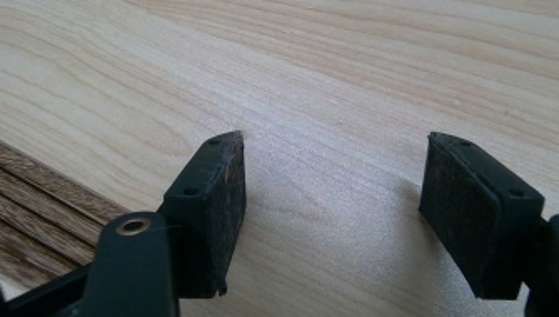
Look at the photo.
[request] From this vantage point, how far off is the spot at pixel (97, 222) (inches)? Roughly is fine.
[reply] 4 inches
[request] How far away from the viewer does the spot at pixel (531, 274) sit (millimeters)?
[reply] 62 millimeters
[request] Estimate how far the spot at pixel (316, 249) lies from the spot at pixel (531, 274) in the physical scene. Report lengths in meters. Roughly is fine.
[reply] 0.05 meters
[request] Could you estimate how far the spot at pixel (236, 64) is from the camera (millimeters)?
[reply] 135 millimeters
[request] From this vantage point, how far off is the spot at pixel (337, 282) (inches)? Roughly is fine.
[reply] 4 inches
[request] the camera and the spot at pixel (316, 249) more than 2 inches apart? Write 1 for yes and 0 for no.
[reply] 1
